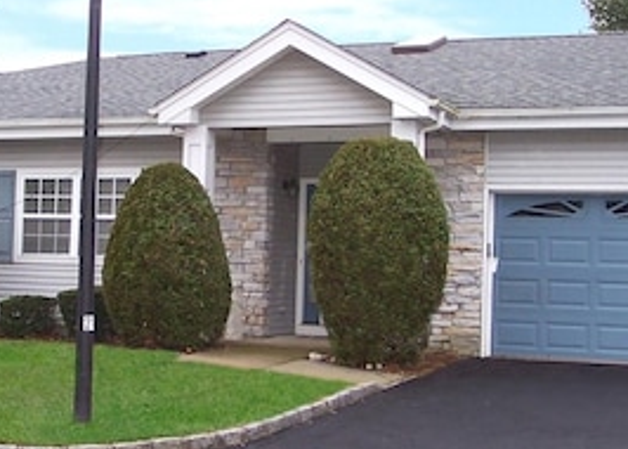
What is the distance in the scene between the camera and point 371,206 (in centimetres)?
1220

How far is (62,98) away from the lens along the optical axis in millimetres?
17540

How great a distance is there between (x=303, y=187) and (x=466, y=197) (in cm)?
316

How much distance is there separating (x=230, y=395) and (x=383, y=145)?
3628 millimetres

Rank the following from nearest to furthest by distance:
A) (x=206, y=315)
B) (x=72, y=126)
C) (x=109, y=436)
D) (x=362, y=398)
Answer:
(x=109, y=436) < (x=362, y=398) < (x=206, y=315) < (x=72, y=126)

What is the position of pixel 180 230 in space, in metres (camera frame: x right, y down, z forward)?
(-1.56, 0.07, 13.11)

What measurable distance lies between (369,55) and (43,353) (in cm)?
760

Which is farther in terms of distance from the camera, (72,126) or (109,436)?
(72,126)

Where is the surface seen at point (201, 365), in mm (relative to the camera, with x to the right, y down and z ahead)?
(-1213, 1516, 12134)

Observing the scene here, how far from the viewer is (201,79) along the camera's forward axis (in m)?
14.1

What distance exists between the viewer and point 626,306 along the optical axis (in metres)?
13.6

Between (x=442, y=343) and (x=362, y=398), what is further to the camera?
(x=442, y=343)

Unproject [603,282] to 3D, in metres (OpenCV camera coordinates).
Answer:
(3.51, 0.70, 13.72)

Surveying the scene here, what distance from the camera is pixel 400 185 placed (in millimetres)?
12284

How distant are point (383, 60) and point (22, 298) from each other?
6.52 metres

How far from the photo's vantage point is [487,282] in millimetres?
14053

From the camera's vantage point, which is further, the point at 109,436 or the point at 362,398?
the point at 362,398

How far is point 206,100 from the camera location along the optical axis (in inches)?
560

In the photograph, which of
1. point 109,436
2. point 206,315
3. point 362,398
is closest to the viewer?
point 109,436

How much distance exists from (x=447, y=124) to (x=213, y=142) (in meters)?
3.14

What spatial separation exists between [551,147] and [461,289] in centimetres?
208

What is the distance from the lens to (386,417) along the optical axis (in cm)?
1027

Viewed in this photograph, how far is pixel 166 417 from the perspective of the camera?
9.28m
